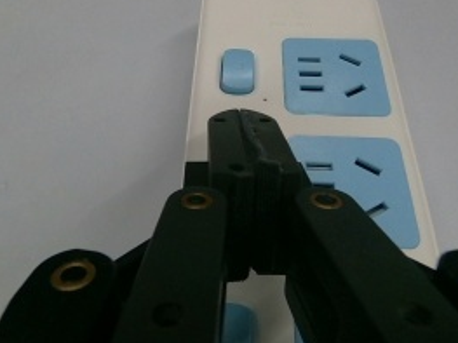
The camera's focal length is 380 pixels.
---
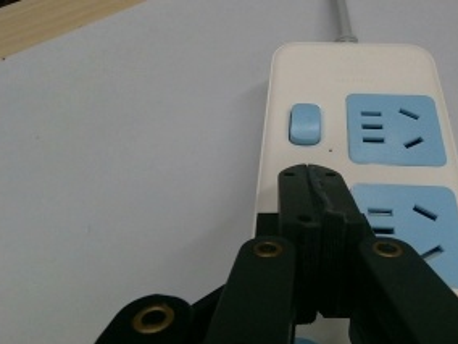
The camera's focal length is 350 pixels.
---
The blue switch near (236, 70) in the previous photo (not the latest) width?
1.1 cm.
